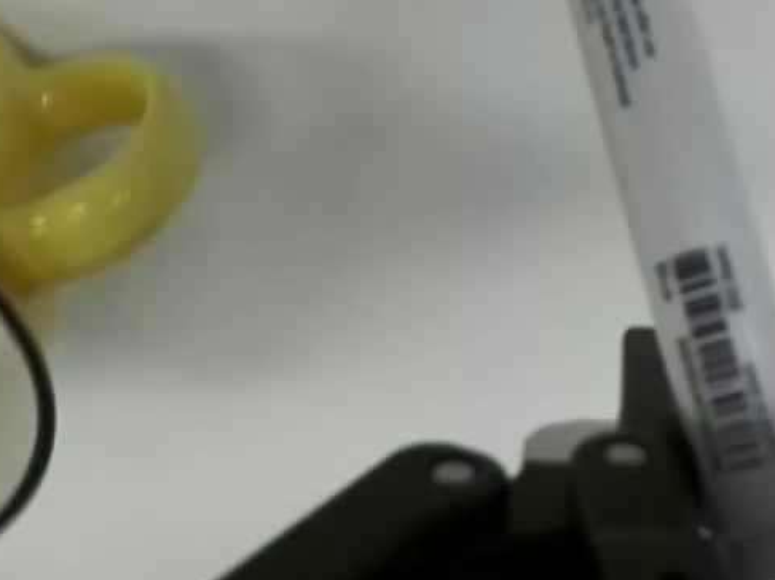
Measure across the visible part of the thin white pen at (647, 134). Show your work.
Physical size: about 1.4 cm
Opposite edges: (606, 147), (723, 113)
Size in pixels = sqrt((723 - 606)^2 + (147 - 113)^2) = 122 px
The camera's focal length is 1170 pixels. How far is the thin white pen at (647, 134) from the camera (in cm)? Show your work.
Depth = focal length * physical size / size in pixels = 1170 * 1.4 / 122 = 13.4 cm
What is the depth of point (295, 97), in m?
0.28
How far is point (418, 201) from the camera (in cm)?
29.9
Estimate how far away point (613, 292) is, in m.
0.33
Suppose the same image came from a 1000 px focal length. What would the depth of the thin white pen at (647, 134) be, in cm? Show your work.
Depth = focal length * physical size / size in pixels = 1000 * 1.4 / 122 = 11.5 cm
